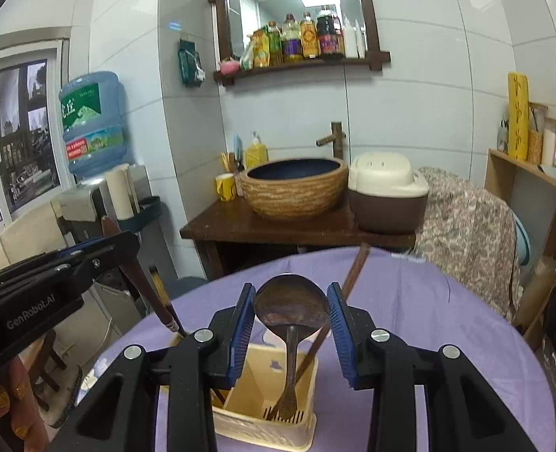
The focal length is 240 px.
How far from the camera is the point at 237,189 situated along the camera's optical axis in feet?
3.541

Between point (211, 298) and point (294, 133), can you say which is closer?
point (211, 298)

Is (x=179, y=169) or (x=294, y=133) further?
(x=294, y=133)

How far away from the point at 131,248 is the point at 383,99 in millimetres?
1047

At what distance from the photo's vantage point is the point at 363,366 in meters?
0.064

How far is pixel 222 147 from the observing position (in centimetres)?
112.1

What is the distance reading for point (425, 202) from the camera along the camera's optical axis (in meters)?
0.571

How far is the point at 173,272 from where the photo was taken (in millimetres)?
1052

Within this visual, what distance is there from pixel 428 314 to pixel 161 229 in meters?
0.994

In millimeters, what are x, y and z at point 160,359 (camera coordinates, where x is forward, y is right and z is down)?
(71, -43, 48)

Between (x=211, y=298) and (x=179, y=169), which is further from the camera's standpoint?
(x=179, y=169)

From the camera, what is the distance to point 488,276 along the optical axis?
55.3 cm

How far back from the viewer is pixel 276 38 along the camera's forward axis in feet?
2.586

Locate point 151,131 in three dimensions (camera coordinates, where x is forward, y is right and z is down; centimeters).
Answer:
(77.1, -47.3, -34.9)

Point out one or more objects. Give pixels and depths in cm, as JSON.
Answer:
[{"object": "chopstick", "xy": [352, 277], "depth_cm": 16.9}, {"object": "dark wooden spoon", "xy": [291, 309], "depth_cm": 11.9}, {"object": "purple tablecloth", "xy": [430, 301], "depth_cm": 37.2}]

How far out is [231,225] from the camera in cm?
82.6

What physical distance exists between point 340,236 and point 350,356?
0.621 m

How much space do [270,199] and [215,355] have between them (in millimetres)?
669
